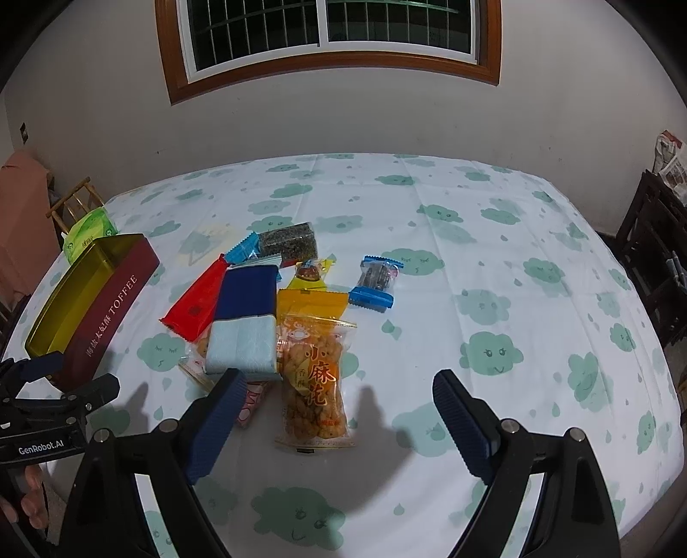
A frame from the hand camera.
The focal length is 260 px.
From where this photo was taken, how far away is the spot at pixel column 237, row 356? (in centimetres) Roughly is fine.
17
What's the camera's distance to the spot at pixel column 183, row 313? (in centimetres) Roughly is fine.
24
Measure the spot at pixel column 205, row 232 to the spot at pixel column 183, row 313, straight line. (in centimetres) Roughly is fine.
17
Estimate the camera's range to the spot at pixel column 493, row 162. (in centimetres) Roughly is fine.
102
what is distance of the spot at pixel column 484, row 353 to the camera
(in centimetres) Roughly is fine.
20
